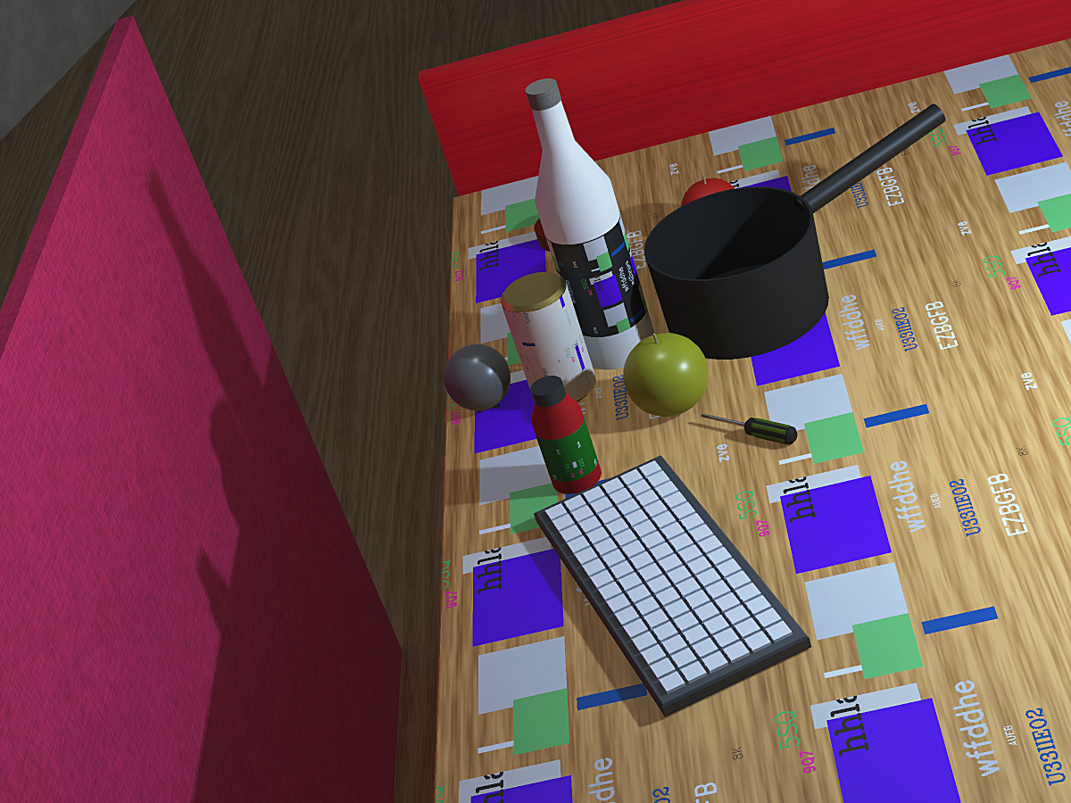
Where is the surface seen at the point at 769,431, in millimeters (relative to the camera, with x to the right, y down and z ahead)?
(213, 27, 1743)

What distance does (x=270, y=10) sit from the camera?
4968mm

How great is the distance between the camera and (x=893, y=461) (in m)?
1.683

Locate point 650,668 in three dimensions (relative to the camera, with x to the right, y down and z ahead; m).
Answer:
(0.092, 0.214, 1.533)

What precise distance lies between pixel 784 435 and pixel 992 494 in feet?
0.673

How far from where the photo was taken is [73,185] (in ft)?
6.131

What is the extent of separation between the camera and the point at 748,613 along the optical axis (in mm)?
1550

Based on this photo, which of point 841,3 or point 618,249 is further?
point 841,3

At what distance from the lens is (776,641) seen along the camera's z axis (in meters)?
1.518

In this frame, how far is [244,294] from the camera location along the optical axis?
7.783 ft

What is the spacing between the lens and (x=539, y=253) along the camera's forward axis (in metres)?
2.152

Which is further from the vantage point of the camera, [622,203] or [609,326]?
[622,203]

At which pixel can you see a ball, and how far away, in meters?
(477, 376), 1.883 meters

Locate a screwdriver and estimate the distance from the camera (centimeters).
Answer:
(763, 429), 174.8 centimeters

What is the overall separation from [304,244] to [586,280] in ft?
6.756

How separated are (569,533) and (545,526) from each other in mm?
31

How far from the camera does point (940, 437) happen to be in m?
1.692

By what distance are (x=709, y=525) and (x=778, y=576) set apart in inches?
3.43

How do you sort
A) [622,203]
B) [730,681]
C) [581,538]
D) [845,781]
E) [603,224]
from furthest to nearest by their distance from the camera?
[622,203] → [603,224] → [581,538] → [730,681] → [845,781]
